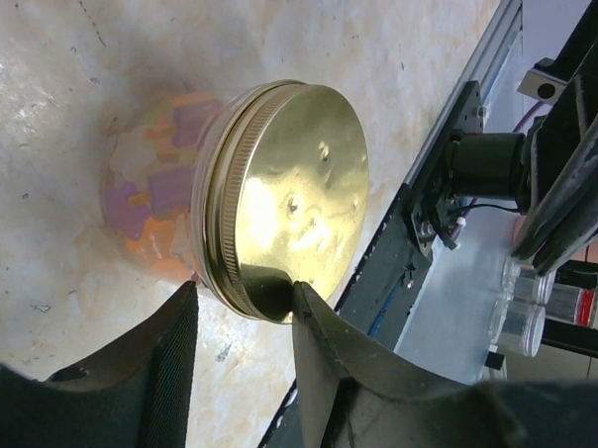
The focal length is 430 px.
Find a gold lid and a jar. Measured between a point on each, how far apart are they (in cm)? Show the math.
Gold lid: pixel (285, 210), depth ≈ 13.8 cm
Jar: pixel (236, 177), depth ≈ 12.3 cm
Gap in the image plane ≈ 1.8 cm
Depth gap = 13.8 - 12.3 = 1.5 cm
Total distance = sqrt(gap in the image plane^2 + depth gap^2) = sqrt(1.8^2 + 1.5^2) = 2.3 cm
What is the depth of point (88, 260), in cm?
16.3
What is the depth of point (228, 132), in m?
0.128
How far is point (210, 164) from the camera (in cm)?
12.8
